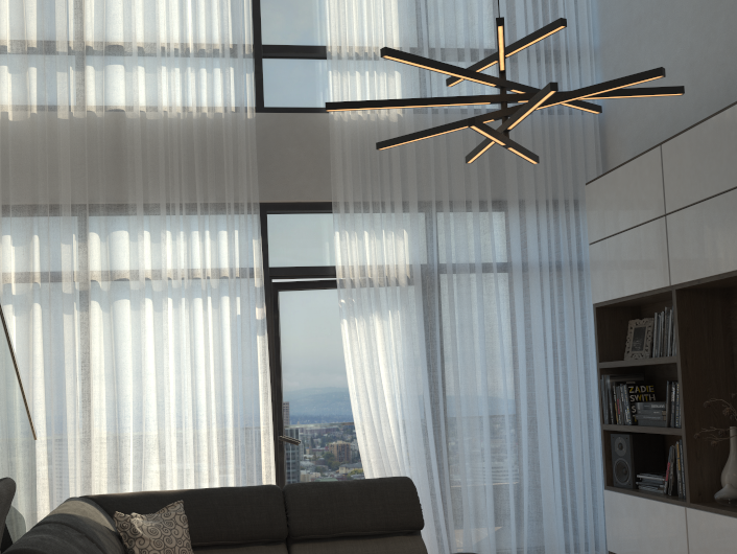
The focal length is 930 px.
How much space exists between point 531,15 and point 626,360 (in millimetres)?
2502

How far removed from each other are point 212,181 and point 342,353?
1487mm

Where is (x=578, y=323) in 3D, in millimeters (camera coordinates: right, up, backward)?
(1434, -320, -6359)

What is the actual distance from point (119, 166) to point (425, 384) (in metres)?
2.46

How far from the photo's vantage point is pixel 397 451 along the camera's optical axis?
5901mm

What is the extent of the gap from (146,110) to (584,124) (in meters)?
3.01

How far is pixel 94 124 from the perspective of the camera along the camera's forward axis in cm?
602

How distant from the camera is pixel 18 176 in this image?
18.8ft

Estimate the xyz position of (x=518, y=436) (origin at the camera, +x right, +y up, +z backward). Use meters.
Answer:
(1.00, -1.07, -6.19)

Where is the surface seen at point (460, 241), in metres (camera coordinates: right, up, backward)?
(0.62, 0.23, -6.27)

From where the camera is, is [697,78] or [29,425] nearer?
[29,425]

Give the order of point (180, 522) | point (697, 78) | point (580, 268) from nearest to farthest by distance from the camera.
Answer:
point (180, 522)
point (697, 78)
point (580, 268)

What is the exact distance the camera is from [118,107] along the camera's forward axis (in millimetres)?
6122

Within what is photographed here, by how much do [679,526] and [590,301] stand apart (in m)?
1.84

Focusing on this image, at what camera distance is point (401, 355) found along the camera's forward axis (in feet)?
19.8

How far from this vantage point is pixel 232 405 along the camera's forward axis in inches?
231

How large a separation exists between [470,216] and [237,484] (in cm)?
236

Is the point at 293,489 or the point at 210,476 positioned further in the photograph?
the point at 210,476

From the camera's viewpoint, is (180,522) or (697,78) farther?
(697,78)

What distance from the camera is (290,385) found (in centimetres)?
641

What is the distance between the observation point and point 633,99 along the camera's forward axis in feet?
20.4

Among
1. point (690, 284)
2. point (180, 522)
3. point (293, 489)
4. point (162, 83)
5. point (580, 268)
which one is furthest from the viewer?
point (580, 268)

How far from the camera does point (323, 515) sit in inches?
167
